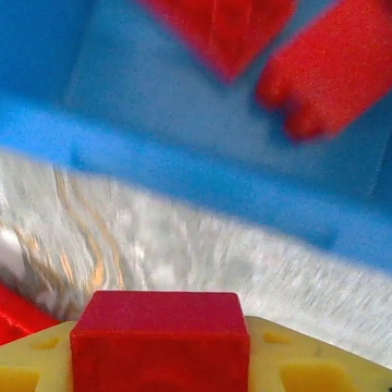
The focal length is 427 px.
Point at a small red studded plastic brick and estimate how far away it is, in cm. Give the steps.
Position in the image: (158, 349)
Edge pixels: (72, 366), (248, 366)
Size in the image = 248 - 72 = 176 px
Actual size ≈ 2.9 cm
Depth = focal length × actual size / size in the image = 427 × 2.9 / 176 = 7.0 cm
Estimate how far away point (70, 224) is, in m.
0.176
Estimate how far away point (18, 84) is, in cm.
13.0
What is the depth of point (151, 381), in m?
0.074
